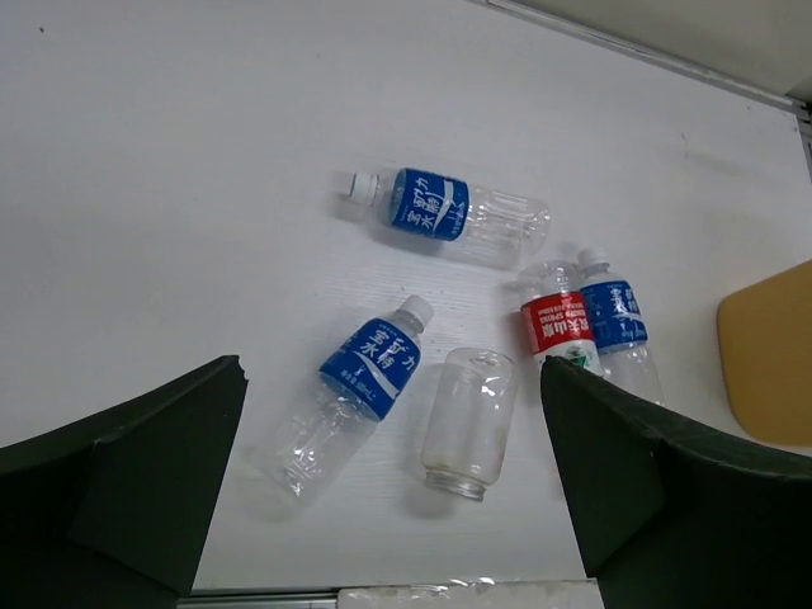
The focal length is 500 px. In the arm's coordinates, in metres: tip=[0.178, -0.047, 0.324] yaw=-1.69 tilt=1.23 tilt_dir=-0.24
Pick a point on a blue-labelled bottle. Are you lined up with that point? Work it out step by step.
Blue-labelled bottle: pixel (359, 383)
Spot straight below the gripper: (294, 438)
Error right in the picture ≈ 0.046 m
Error up in the picture ≈ 0.041 m
Picture right, in the arm's axes = (cos(yaw), sin(yaw)) = (cos(-1.69), sin(-1.69)) = (-0.119, -0.993)
Picture up, in the arm's axes = (-sin(yaw), cos(yaw)) = (0.993, -0.119)
Move = error right × picture right + error up × picture up = 0.046 × (-0.119, -0.993) + 0.041 × (0.993, -0.119) = (0.035, -0.051) m
New position = tip + move = (0.178, -0.047) + (0.035, -0.051) = (0.213, -0.098) m
Length of the move = √(0.035² + (-0.051)²) = 0.062 m
Lined up (within 0.02 m)? 0.062 ≥ 0.02, so no
